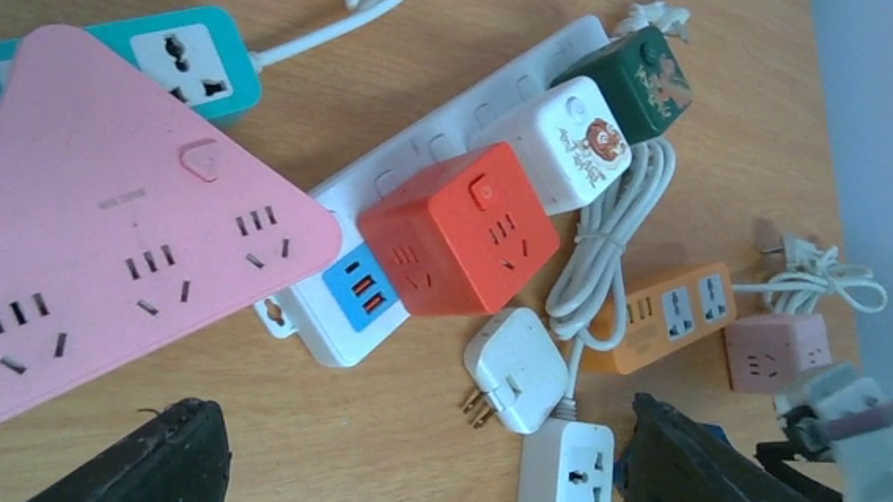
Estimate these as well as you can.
distance from fingertips to the pink triangular socket seen at (112, 235) - 15.6 cm
gap fingertips the orange strip seen at (676, 310) - 38.9 cm
jaw tip to the long white strip seen at (440, 134) distance - 25.4 cm
finger-to-loose white plug seen at (516, 370) gap - 27.7 cm
gripper advance to level with the white cube seen at (573, 142) - 22.4 cm
the teal strip seen at (158, 57) forward offset from the fingertips along the gripper's axis - 18.5 cm
TCP to the green cube seen at (646, 79) along tool axis - 28.5 cm
fingers to the red cube seen at (464, 227) forward along the gripper's axis - 16.1 cm
